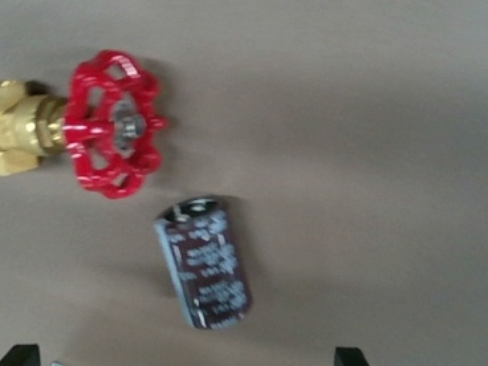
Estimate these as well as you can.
### how long is the capacitor
(Unit: centimeters)
5.3

### Would you mind estimating how wide the capacitor is? (Unit: centimeters)
2.8

### Tell me the distance between the capacitor at (204, 263) and the red-handled brass valve at (109, 123). (Unit: centimeters)
6.7

### Please identify which of the red-handled brass valve and the capacitor is nearest the camera.
red-handled brass valve

